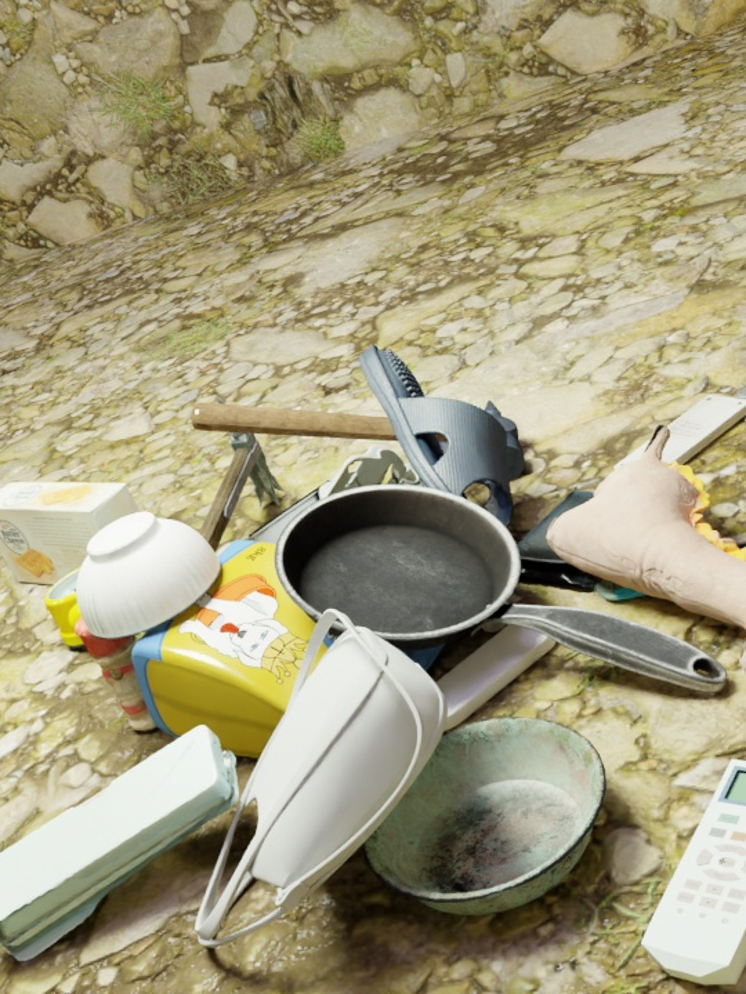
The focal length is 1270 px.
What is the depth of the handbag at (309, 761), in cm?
79.6
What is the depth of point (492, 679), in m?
0.944
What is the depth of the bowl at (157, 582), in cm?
100.6
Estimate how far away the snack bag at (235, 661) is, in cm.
99.4
